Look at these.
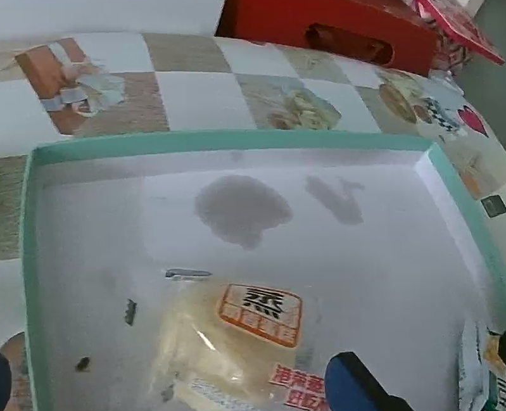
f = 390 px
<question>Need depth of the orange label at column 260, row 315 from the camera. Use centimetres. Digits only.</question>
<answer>12.7</answer>
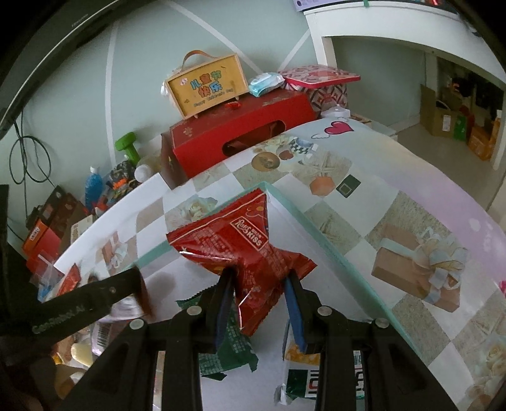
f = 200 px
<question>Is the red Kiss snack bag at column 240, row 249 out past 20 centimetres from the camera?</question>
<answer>no</answer>
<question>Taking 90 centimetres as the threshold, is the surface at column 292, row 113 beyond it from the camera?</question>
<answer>no</answer>
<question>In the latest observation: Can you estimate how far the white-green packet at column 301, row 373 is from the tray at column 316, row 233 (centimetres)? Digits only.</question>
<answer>10.9</answer>
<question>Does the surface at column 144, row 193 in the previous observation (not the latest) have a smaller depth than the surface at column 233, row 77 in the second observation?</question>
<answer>yes</answer>
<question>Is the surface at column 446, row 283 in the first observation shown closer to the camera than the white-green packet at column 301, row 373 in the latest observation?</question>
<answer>no</answer>
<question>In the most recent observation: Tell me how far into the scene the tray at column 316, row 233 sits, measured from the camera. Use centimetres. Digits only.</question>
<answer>15.8</answer>
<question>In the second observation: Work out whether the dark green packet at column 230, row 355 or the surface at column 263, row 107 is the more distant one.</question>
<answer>surface at column 263, row 107</answer>
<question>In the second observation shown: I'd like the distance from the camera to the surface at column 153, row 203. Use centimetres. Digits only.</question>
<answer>30.7</answer>
